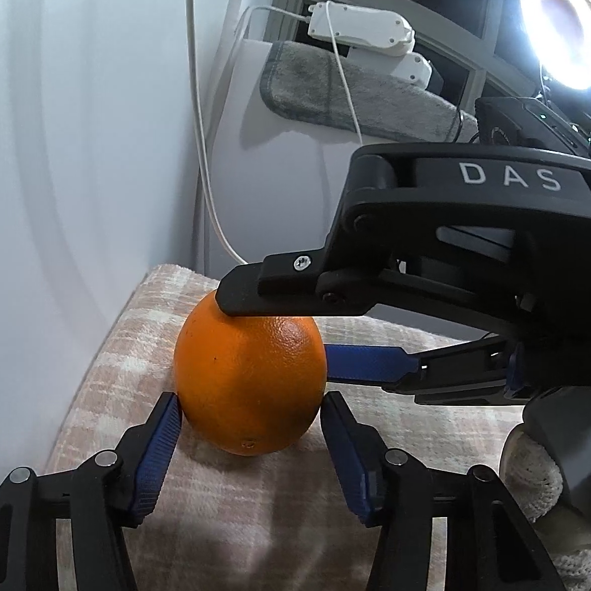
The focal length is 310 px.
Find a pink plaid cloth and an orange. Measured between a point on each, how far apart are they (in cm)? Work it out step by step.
Pink plaid cloth: at (237, 511), depth ≈ 11.6 cm
Orange: at (250, 376), depth ≈ 10.0 cm
Difference across the image ≈ 6.5 cm
Depth difference = 11.6 − 10.0 = 1.6 cm
Straight-line distance = √(difference across the image² + depth difference²) = √(6.5² + 1.6²) = 6.7 cm
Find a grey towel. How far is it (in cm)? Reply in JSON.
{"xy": [375, 99], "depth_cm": 23.8}
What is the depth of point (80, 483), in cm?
6.1
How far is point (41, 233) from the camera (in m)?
0.093
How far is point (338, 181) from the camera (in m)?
0.313
